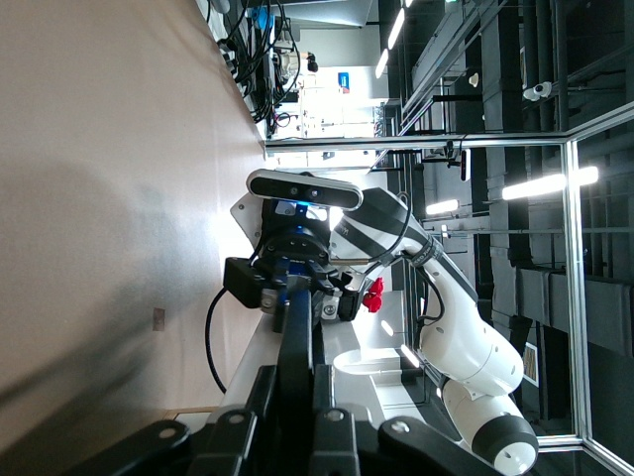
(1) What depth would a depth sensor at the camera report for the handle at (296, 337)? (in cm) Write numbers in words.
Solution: seventeen centimetres
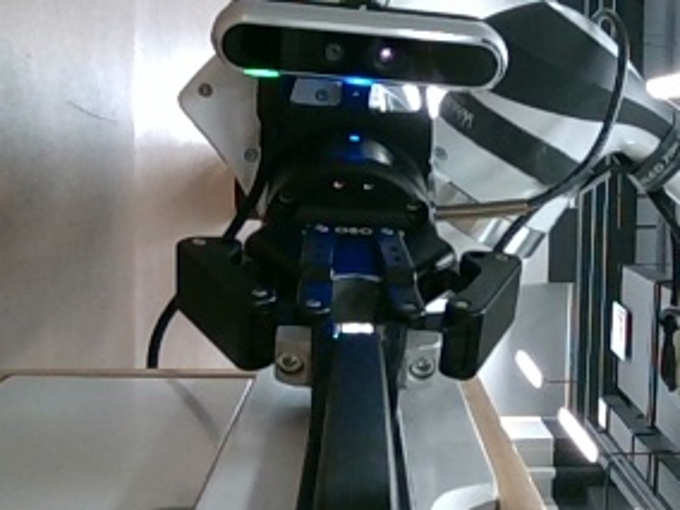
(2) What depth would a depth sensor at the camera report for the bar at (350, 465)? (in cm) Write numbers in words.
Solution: seventeen centimetres
